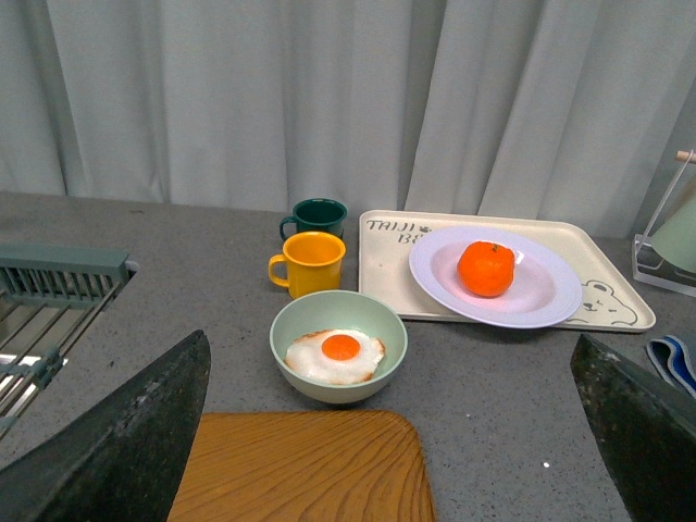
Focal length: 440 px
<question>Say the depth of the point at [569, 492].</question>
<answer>Roughly 355 millimetres.</answer>
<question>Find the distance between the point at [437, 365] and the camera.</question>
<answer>Roughly 473 millimetres.</answer>
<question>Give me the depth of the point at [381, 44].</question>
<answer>Roughly 592 millimetres.</answer>
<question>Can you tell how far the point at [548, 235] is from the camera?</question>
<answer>Roughly 726 millimetres.</answer>
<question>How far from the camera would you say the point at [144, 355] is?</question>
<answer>Roughly 463 millimetres.</answer>
